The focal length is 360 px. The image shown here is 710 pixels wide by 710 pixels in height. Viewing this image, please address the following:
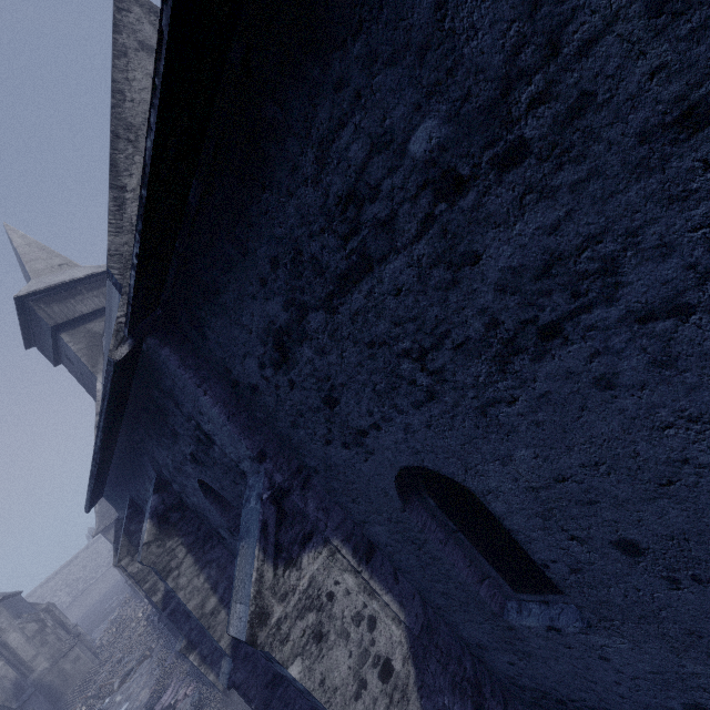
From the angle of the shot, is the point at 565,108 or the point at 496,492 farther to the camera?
the point at 496,492

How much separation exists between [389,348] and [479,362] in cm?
69

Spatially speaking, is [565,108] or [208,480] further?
[208,480]

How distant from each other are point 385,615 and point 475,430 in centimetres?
312

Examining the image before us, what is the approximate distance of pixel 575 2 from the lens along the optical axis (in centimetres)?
138

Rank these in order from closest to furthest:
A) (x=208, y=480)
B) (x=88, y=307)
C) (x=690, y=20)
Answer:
(x=690, y=20) < (x=208, y=480) < (x=88, y=307)

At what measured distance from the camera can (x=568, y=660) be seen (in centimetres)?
363

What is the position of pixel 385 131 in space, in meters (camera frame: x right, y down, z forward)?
(0.17, -1.25, 1.98)

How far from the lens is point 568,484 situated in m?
2.54

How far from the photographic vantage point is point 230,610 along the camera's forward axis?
13.3ft

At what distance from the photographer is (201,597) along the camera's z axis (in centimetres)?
689

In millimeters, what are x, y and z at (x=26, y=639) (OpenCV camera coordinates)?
(-20645, 17860, 22281)

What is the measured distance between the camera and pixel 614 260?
1.73 metres

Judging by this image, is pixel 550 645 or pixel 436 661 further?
pixel 436 661

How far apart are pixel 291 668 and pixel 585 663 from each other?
2932 millimetres

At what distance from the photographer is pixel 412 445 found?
3215 millimetres

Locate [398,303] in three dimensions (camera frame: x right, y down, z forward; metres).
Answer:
(0.31, -0.37, 2.51)

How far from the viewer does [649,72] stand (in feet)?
4.50

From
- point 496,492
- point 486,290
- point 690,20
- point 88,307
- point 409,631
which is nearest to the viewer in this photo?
point 690,20

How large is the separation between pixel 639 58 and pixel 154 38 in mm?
8787

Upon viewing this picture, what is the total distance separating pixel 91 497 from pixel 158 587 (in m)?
3.44

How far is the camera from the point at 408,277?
2.37 meters

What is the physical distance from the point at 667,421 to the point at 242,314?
133 inches
